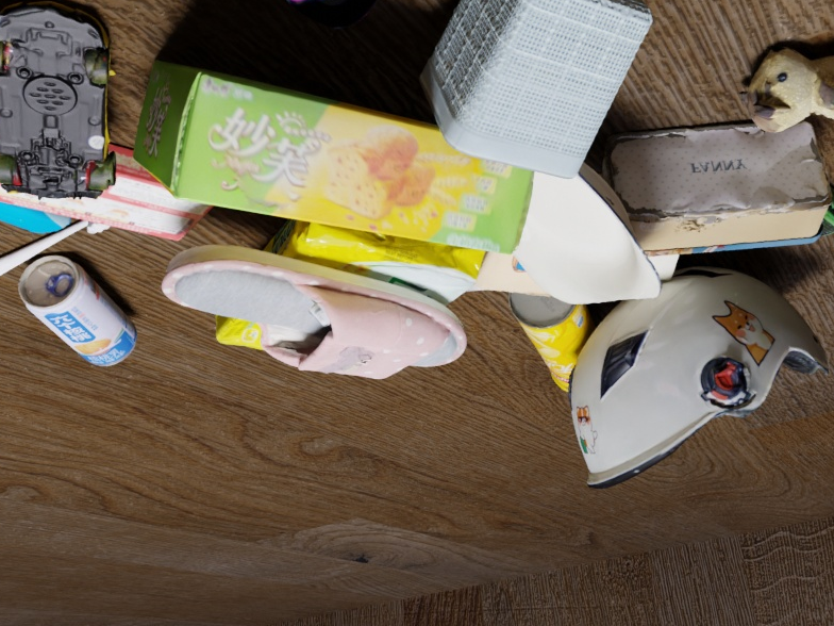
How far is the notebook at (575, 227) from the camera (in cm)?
86.1
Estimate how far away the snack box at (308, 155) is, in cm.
60.9
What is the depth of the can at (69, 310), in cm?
86.6
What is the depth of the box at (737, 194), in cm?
76.5
